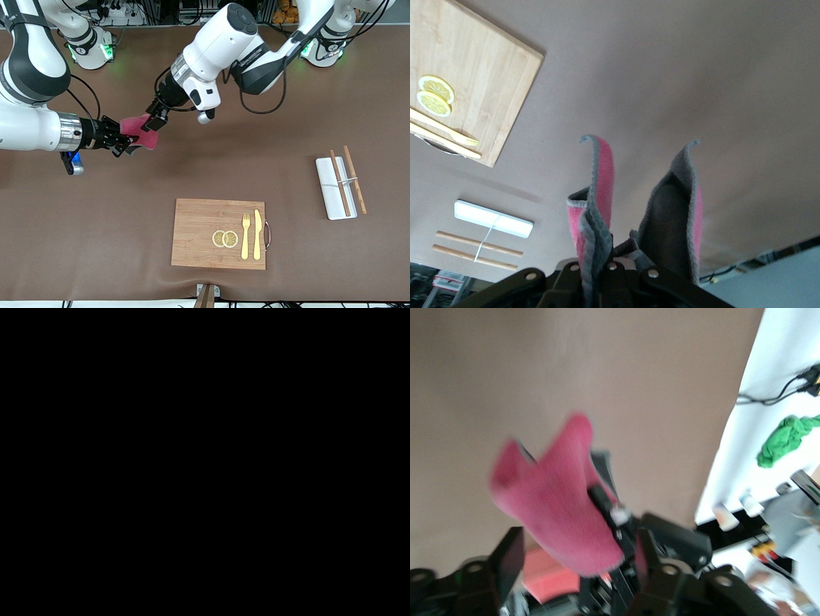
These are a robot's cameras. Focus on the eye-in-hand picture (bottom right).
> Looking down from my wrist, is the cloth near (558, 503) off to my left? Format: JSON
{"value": true}
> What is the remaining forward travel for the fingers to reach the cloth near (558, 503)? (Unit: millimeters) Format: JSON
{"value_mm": 50}
